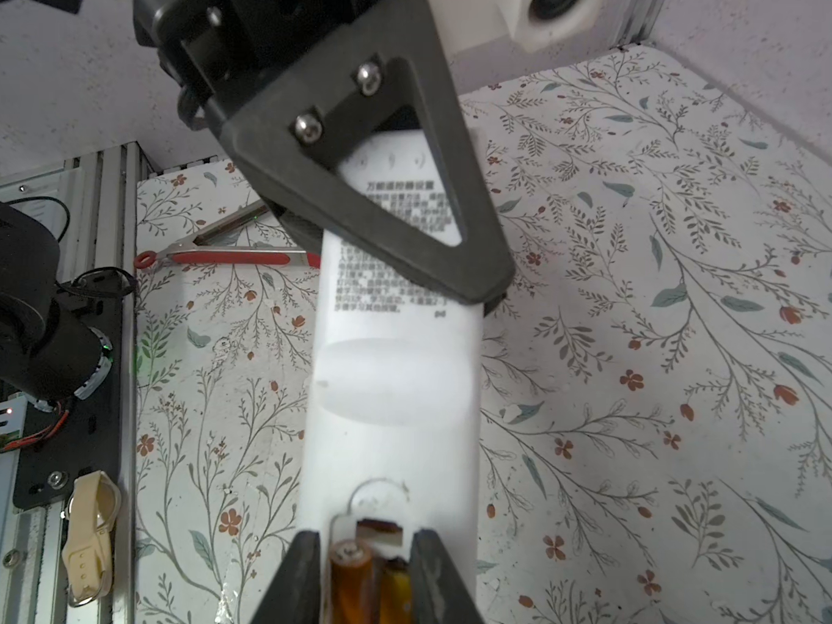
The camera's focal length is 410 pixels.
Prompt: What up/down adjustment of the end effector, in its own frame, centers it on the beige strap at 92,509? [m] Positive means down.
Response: 0.137

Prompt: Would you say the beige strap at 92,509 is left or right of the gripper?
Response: left

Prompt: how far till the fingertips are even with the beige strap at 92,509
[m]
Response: 0.127

